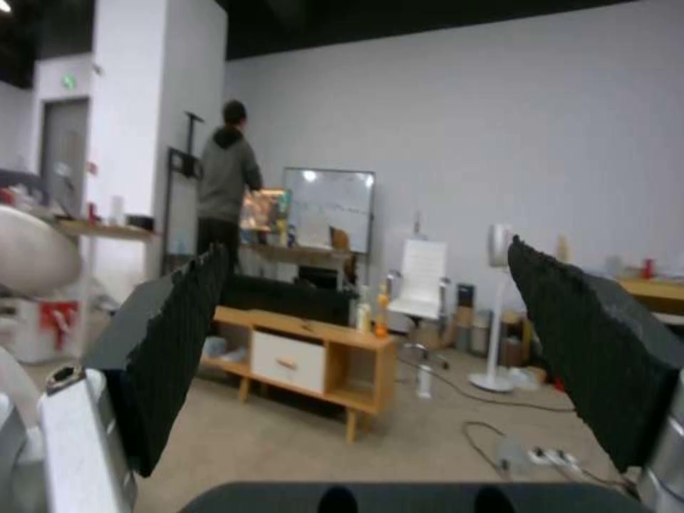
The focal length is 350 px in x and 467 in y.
Query: So how far away from us is point (506, 176) in this picture? Roughly is fine.
Result: 423 cm.
Query: So how far away from us is point (252, 101) in this picture? Roughly is fine.
Result: 560 cm.
Query: So how far away from us is point (459, 390) in this picture? Roughly is fine.
Result: 262 cm.
Query: So how far away from us is point (612, 191) in this picture? Roughly is fine.
Result: 382 cm.
Query: So how far away from us is point (545, 213) in this picture? Roughly is fine.
Result: 405 cm.
Query: So how far away from us is point (59, 265) in this picture? Roughly is fine.
Result: 251 cm.
Query: Along the viewing direction, how far away is point (662, 70)? Roughly is fine.
Result: 373 cm.
